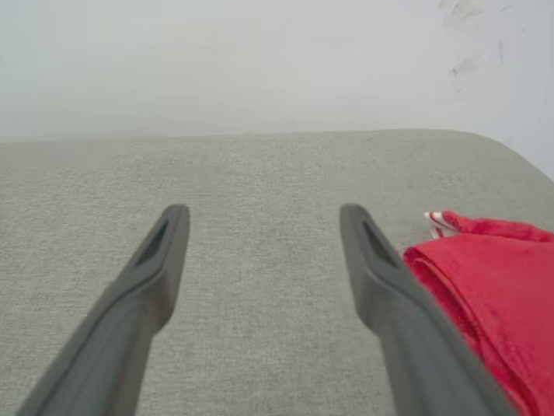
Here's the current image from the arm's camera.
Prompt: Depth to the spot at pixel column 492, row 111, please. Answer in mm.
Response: 646 millimetres

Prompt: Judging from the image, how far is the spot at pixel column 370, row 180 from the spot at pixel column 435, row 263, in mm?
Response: 147 millimetres

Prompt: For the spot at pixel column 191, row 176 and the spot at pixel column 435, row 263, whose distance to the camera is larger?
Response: The spot at pixel column 191, row 176

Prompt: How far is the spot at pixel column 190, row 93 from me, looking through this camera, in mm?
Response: 592 millimetres

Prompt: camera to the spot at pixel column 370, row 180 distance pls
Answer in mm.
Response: 372 millimetres

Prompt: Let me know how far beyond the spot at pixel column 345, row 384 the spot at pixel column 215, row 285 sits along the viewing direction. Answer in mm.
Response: 48 millimetres

